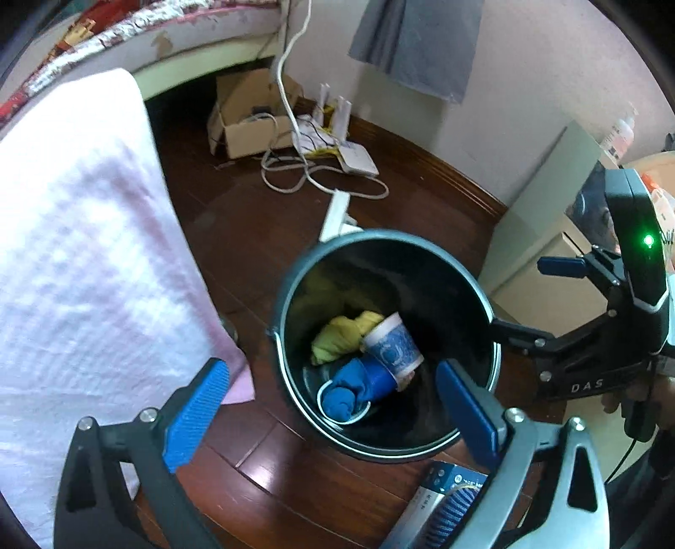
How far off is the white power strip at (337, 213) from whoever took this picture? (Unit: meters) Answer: 0.530 metres.
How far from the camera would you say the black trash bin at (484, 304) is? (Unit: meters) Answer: 0.263 metres.
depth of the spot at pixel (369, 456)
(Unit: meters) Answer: 0.180 metres.
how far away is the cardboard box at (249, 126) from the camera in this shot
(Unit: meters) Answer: 0.603 metres.
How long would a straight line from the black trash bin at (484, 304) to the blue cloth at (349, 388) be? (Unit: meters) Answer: 0.223 metres.
